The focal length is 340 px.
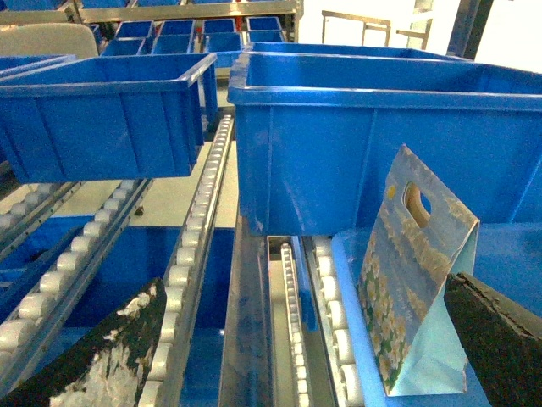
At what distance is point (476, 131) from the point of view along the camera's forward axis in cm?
35.1

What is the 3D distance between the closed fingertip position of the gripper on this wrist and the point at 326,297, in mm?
274

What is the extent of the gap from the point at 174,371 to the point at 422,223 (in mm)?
236

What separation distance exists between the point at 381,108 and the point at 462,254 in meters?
0.186

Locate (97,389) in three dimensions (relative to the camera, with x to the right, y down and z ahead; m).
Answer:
(-0.037, 0.036, 0.068)

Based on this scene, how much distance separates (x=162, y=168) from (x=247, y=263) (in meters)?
0.332

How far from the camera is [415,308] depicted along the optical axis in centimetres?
22.4

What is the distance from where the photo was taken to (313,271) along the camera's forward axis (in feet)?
1.337

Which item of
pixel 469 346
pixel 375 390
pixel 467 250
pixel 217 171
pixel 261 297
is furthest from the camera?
pixel 217 171

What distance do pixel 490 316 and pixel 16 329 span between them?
1.310ft

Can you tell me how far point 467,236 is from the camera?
18.2 cm

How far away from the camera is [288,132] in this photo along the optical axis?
1.100ft

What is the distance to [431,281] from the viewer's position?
20.9 centimetres

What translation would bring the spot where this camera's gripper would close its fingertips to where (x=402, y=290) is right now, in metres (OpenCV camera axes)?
(0.079, 0.035, 0.144)

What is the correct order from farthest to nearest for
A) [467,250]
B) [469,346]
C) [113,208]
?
[113,208]
[467,250]
[469,346]

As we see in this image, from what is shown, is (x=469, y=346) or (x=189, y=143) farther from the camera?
(x=189, y=143)

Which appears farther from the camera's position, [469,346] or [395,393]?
[395,393]

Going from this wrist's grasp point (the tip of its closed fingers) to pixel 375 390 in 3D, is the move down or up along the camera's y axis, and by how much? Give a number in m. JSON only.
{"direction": "down", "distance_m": 0.101}

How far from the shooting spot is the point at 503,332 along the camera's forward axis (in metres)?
0.079

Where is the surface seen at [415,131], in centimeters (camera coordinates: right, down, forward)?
(13.5, -8.0, 34.4)

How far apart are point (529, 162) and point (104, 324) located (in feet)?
1.441

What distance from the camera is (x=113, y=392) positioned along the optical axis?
73mm

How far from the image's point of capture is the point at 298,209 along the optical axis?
15.22 inches

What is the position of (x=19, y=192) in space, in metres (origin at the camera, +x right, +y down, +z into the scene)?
(-0.466, -0.030, 0.601)

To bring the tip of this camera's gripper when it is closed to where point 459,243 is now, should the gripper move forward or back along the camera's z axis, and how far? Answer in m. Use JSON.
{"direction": "forward", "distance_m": 0.086}

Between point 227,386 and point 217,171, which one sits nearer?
point 227,386

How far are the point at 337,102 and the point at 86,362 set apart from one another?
0.981ft
